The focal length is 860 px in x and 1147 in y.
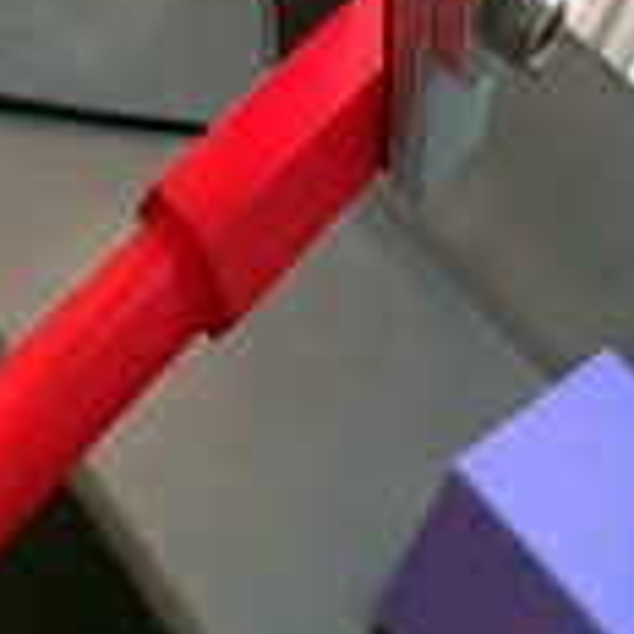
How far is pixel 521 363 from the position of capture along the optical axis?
54.4cm

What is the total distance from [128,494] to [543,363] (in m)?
0.349

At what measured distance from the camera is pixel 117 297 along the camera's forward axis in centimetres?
12.0

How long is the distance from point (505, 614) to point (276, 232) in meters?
0.163

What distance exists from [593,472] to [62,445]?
9.80 inches

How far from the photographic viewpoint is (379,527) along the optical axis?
325mm

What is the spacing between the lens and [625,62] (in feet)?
1.947

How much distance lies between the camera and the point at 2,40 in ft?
1.251

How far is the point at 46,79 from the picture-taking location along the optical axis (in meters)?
0.402

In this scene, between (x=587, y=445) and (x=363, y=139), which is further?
(x=587, y=445)

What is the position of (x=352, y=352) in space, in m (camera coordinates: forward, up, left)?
(0.416, -0.013, -0.017)

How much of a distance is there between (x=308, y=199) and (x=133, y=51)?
1.156 ft

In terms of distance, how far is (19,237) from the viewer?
32.2 cm

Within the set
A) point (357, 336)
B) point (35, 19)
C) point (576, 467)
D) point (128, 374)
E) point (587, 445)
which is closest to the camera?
point (128, 374)

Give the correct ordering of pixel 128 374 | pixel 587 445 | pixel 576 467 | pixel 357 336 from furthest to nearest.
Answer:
pixel 357 336 > pixel 587 445 > pixel 576 467 > pixel 128 374

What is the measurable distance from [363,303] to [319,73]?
339 millimetres

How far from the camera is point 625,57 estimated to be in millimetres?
592

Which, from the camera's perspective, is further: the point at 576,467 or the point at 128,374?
the point at 576,467

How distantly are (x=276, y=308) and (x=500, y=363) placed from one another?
17.8cm

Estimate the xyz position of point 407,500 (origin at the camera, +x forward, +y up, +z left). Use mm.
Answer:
(350, -56, -37)

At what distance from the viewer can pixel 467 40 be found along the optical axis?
0.117 m

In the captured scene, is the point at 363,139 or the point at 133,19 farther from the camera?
the point at 133,19

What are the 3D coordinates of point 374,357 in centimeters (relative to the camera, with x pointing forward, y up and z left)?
(42.7, -1.5, -2.9)
